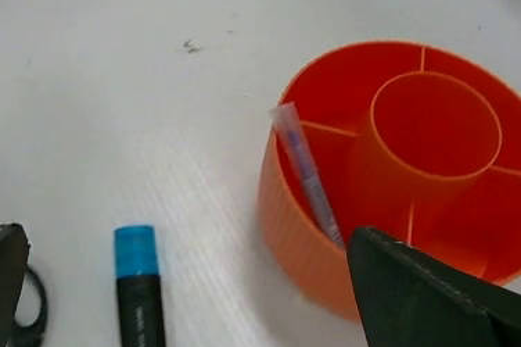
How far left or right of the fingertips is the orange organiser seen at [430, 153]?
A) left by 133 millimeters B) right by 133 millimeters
B) right by 133 millimeters
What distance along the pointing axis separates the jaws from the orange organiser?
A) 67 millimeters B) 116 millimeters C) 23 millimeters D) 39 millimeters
B) 116 millimeters
